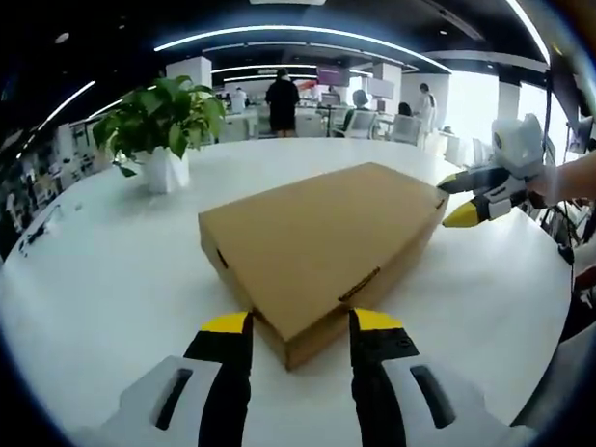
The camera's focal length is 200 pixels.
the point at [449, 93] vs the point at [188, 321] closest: the point at [188, 321]
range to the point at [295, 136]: 272.8 centimetres
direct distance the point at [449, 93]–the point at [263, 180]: 584.8 centimetres
